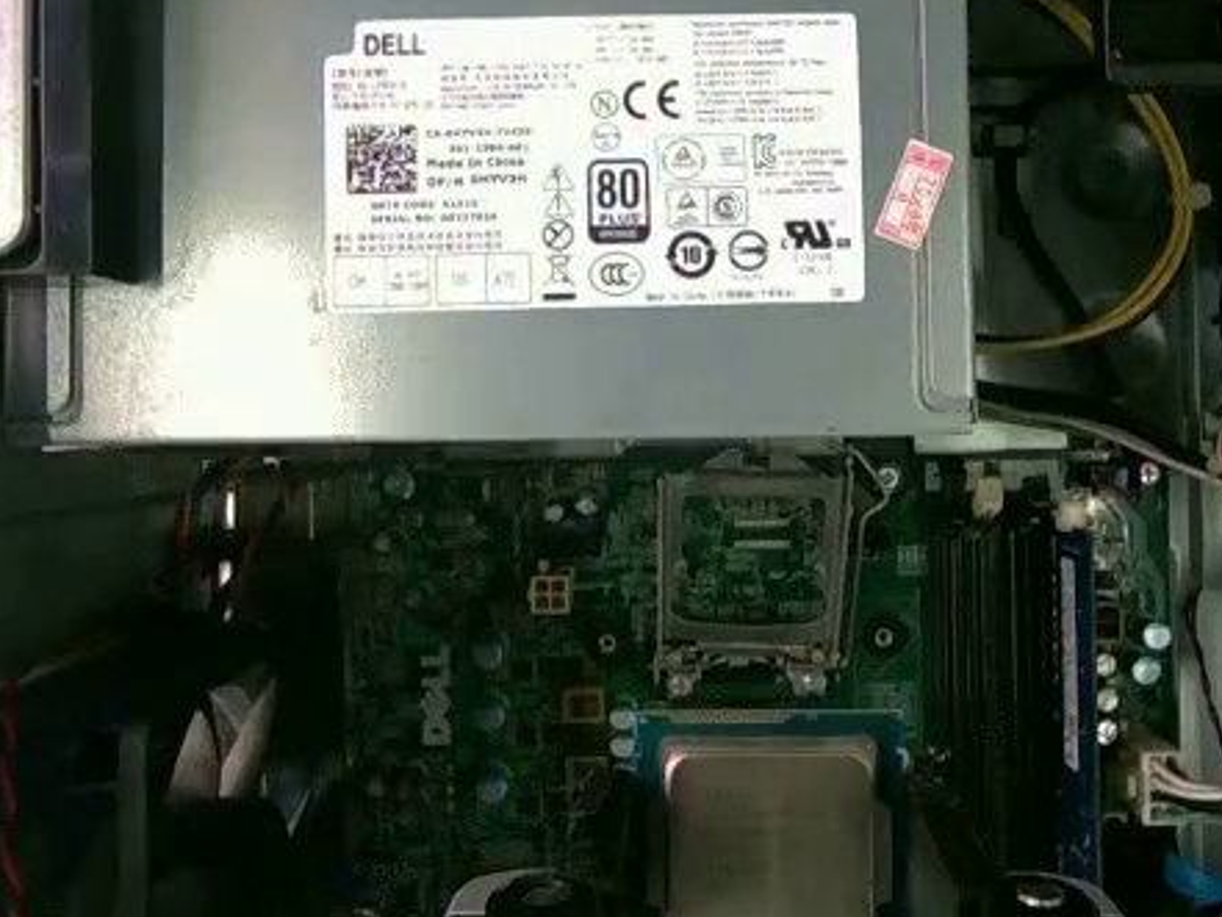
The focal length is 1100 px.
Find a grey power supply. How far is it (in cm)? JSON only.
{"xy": [530, 162], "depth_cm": 15.9}
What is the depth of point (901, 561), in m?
0.30
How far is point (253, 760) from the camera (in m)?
0.22
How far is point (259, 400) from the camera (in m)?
0.16
